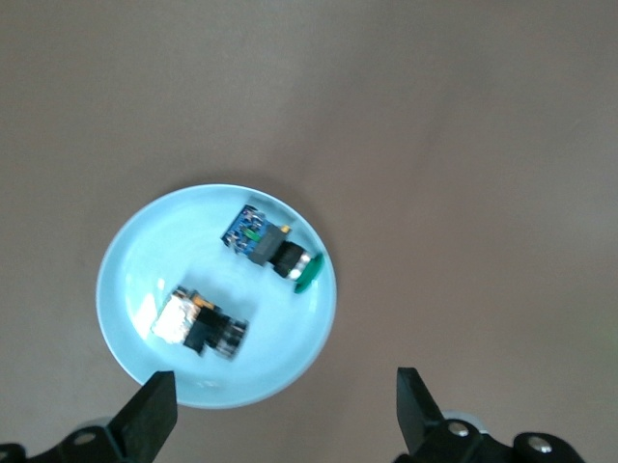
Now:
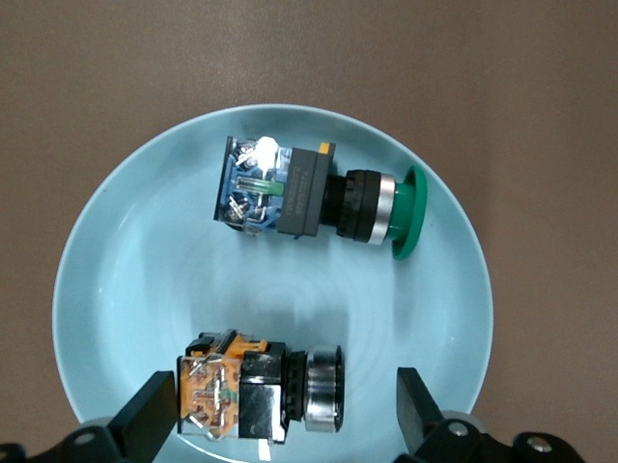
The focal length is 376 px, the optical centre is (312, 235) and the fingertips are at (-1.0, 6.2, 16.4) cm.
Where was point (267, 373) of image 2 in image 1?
[209, 319]
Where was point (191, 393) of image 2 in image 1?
[167, 313]
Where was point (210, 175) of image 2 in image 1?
[223, 208]
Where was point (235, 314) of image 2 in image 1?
[200, 283]
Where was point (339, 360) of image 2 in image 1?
[244, 327]
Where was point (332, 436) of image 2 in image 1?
[226, 363]
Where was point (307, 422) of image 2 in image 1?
[217, 350]
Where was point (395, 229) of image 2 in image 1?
[300, 278]
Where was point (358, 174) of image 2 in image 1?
[295, 247]
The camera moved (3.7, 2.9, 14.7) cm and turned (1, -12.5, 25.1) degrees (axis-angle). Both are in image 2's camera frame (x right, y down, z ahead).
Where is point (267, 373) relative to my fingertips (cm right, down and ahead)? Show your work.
In image 1: (209, 319)
Lens distortion: small
With the camera's turn undone = (209, 319) rotated by (-1, 12.5, -25.1) degrees = (336, 341)
Shift in x = 336 - 267 = 69 px
Pixels from centre = 336 - 312 = 24 px
Depth = (focal length × move right - pixels from centre × move ahead) / shift = (376 × 3.7 - 24 × 14.7) / 69 = (1391.2 - 352.8) / 69 = 1038.4 / 69 = 15.0 cm
Right of the camera = (x - centre x) × depth / focal length = (267 - 312) × 15.0 / 376 = -1.8 cm
Down from the camera = (y - centre y) × depth / focal length = (373 - 235) × 15.0 / 376 = 5.5 cm
Offset = (right, down, depth) - fingertips = (-1.8, 5.5, 15.0) - (-1.0, 6.2, 16.4) = (-0.8, -0.7, -1.4) cm
Is that point where the fingertips would close? yes
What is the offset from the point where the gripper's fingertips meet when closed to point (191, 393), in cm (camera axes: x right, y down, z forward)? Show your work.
In image 1: (167, 313)
Lens distortion: small
With the camera's turn undone = (167, 313) rotated by (-1, 12.5, -25.1) degrees = (298, 351)
Shift in x = 298 - 191 = 107 px
Pixels from centre = 298 - 312 = -14 px
Depth = (focal length × move right - pixels from centre × move ahead) / shift = (376 × 3.7 - (-14) × 14.7) / 107 = (1391.2 - (-205.8)) / 107 = 1597 / 107 = 14.9 cm
Right of the camera = (x - centre x) × depth / focal length = (191 - 312) × 14.9 / 376 = -4.8 cm
Down from the camera = (y - centre y) × depth / focal length = (393 - 235) × 14.9 / 376 = 6.3 cm
Offset = (right, down, depth) - fingertips = (-4.8, 6.3, 14.9) - (-1.0, 6.2, 16.4) = (-3.8, 0.1, -1.5) cm
Is that point where the fingertips would close? maybe
